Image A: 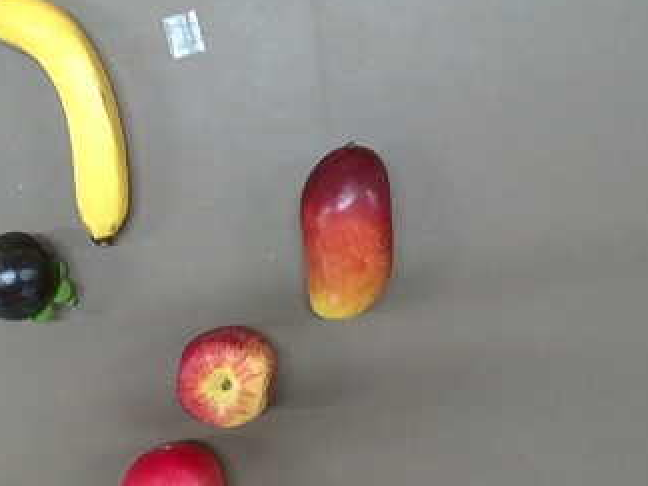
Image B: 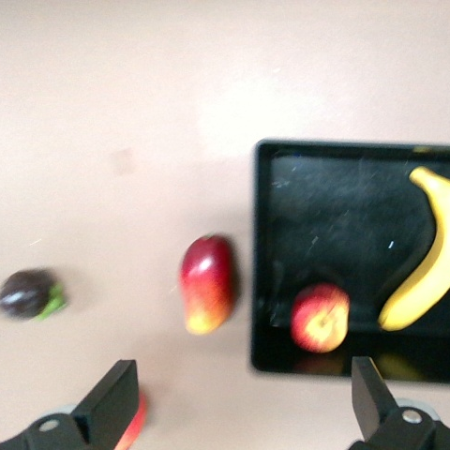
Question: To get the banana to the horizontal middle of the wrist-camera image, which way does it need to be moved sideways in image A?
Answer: Right

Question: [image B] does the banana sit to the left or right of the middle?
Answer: Right

